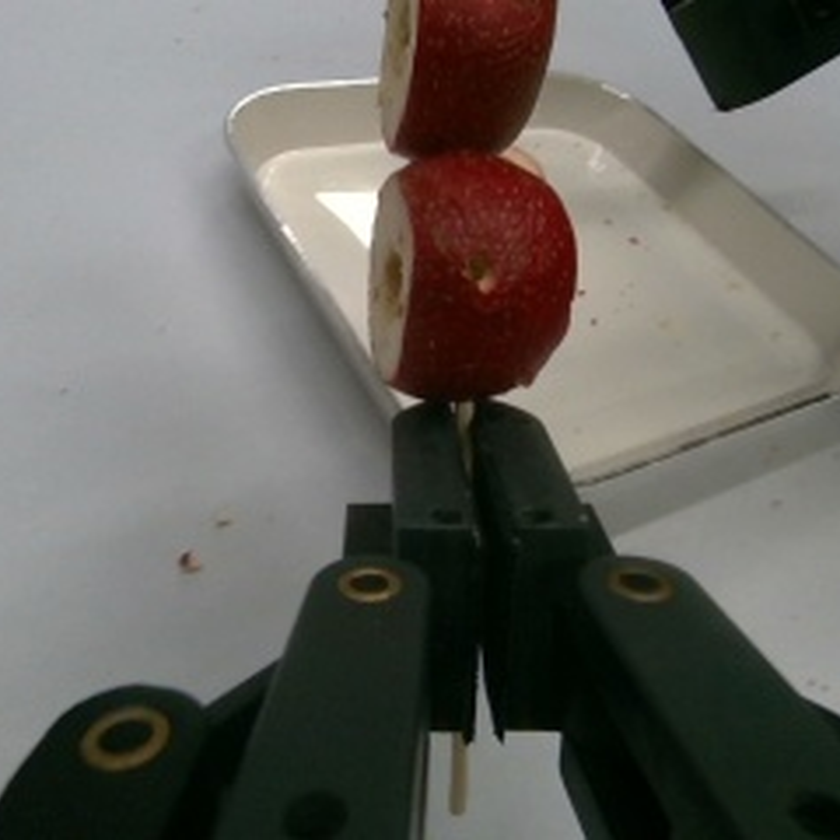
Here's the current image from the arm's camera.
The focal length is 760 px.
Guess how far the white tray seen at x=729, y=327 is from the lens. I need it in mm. 215 millimetres
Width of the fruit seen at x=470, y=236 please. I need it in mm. 27 millimetres
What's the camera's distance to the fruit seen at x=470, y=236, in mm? 86 millimetres
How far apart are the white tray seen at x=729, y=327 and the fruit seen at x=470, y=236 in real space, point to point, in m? 0.156 metres
